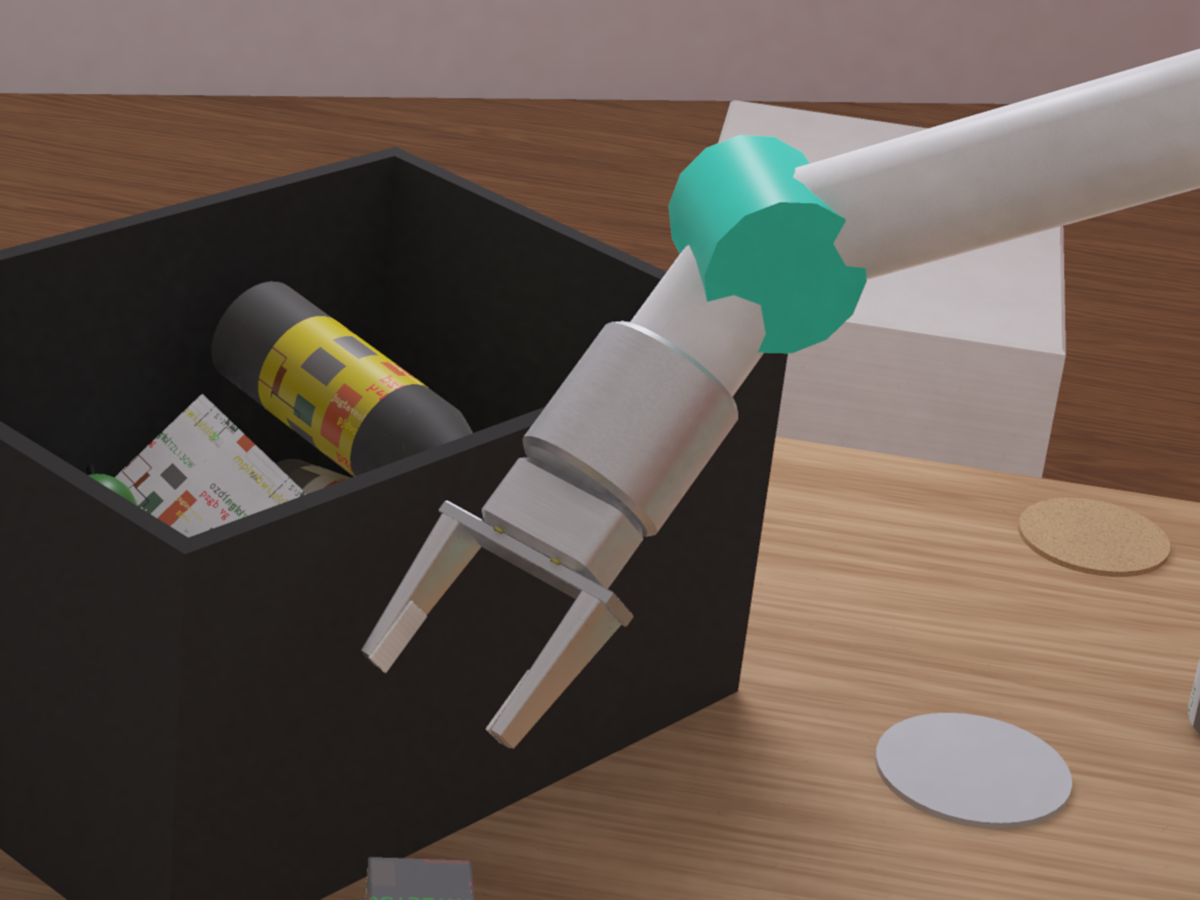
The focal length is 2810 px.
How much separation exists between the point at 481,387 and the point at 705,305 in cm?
42.9

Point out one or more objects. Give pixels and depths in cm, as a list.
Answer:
- bottle [328,381]: 146.0 cm

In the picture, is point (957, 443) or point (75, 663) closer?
point (75, 663)

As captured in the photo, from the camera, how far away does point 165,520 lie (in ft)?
4.757

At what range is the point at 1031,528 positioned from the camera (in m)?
1.752

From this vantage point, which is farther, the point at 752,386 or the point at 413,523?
the point at 752,386

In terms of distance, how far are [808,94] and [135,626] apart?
359.0cm

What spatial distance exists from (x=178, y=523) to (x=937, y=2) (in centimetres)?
341.9

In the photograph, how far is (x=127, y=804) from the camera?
1261 millimetres

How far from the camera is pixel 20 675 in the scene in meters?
1.295

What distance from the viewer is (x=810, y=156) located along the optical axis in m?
2.837

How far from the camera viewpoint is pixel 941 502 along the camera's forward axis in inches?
70.05

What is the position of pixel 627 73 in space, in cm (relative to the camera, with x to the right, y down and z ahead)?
(4.5, -61.6, 460.2)

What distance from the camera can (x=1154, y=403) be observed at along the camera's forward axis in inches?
148.38

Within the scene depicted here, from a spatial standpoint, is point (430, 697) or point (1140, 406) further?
point (1140, 406)

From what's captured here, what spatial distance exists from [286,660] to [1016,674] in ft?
1.676

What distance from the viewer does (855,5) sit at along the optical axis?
15.249ft

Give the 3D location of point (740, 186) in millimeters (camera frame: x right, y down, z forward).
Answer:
(60, -113, 1209)
